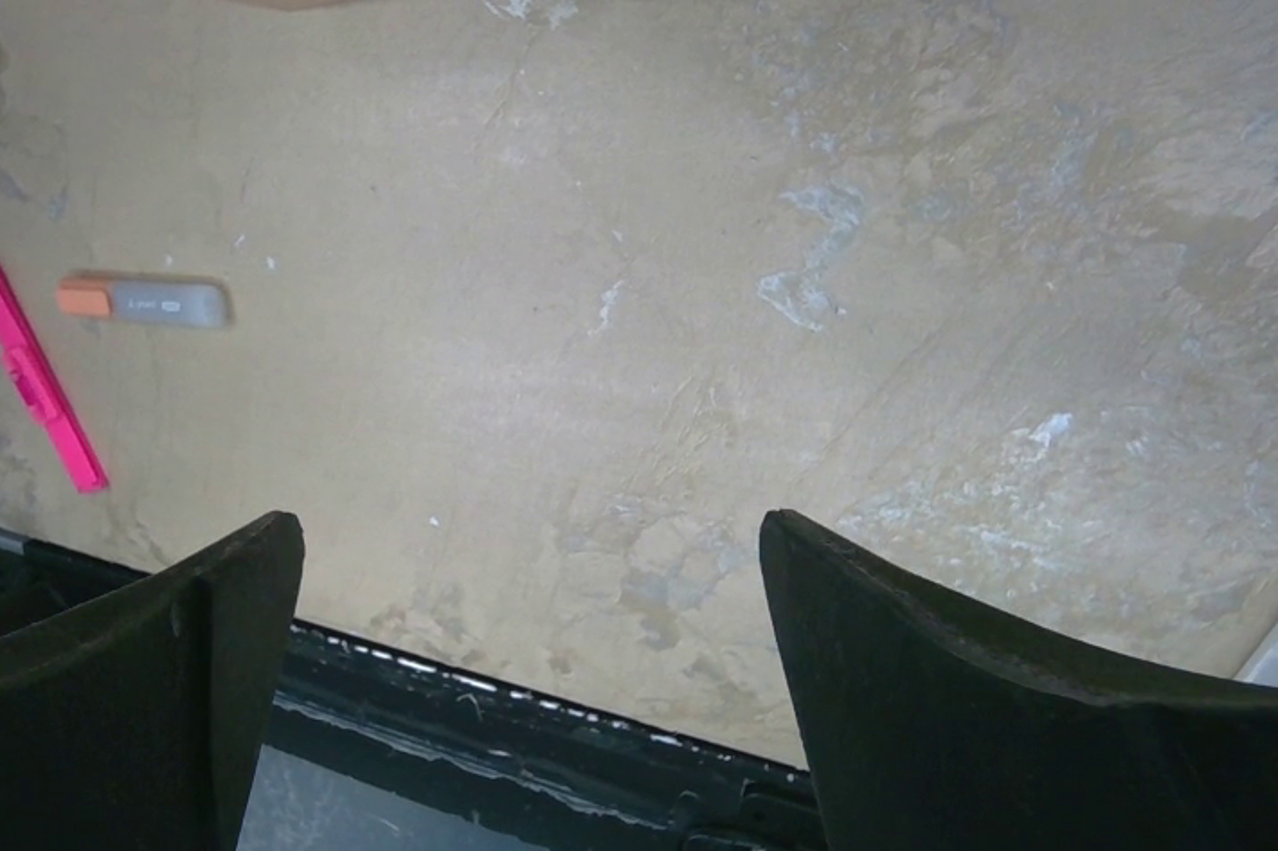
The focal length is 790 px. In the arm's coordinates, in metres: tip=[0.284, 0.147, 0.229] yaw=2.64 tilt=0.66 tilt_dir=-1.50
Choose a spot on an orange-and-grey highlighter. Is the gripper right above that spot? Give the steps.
Orange-and-grey highlighter: at (188, 304)
Going straight down, the gripper lands at: (729, 319)
Error right in the image ≈ -0.294 m
Error up in the image ≈ -0.012 m
Image right, in the arm's axes = (cos(yaw), sin(yaw)) = (cos(2.64), sin(2.64)) = (-0.877, 0.481)
Image up, in the arm's axes = (-sin(yaw), cos(yaw)) = (-0.481, -0.877)
Move = error right * image right + error up * image up = -0.294 * (-0.877, 0.481) + (-0.012) * (-0.481, -0.877) = (0.264, -0.131) m
New position = tip + move = (0.284, 0.147) + (0.264, -0.131) = (0.548, 0.016) m
Distance to move = sqrt(0.264^2 + (-0.131)^2) = 0.295 m
Lined up (within 0.02 m)? 0.295 >= 0.02, so no
